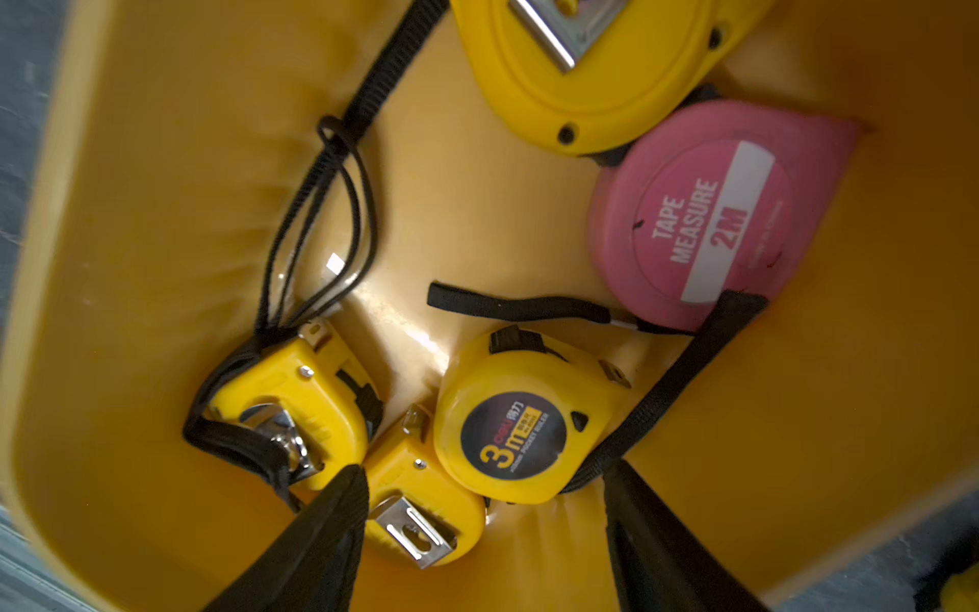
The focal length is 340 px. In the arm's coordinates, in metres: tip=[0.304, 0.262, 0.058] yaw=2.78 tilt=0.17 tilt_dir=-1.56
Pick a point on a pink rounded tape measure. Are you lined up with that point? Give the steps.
Pink rounded tape measure: pixel (709, 209)
Spot straight below the gripper: (489, 427)
Error right in the picture: about 0.062 m
Error up in the picture: about 0.071 m
Picture right, in the arm's axes = (cos(yaw), sin(yaw)) = (cos(2.78), sin(2.78)) = (-0.935, 0.354)
Picture up, in the arm's axes = (-sin(yaw), cos(yaw)) = (-0.354, -0.935)
Move = error right * picture right + error up * picture up = 0.062 * (-0.935, 0.354) + 0.071 * (-0.354, -0.935) = (-0.083, -0.044) m
Target = tip + move = (0.304, 0.262) + (-0.083, -0.044) = (0.221, 0.218) m
Distance to move = sqrt((-0.083)^2 + (-0.044)^2) = 0.094 m
Lined up (within 0.02 m)? 0.094 >= 0.02, so no
